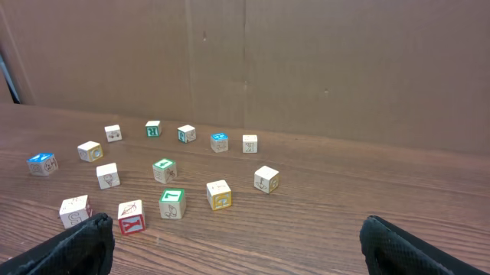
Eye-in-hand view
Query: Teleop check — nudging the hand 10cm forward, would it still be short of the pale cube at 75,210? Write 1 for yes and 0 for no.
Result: 1
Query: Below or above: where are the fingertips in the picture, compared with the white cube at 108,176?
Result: below
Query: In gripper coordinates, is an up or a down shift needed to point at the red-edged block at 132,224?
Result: down
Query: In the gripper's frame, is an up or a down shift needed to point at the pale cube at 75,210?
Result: down
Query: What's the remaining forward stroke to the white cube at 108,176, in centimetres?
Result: approx. 27.1cm
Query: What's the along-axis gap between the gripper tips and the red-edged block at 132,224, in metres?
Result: approx. 0.172m
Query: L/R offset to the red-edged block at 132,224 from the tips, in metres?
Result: 0.145m left
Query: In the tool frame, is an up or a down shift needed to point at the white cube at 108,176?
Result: down
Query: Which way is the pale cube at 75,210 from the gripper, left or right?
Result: left
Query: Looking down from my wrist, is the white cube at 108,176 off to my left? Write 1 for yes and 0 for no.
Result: 1
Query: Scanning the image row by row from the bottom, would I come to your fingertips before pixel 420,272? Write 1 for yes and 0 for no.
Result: 0
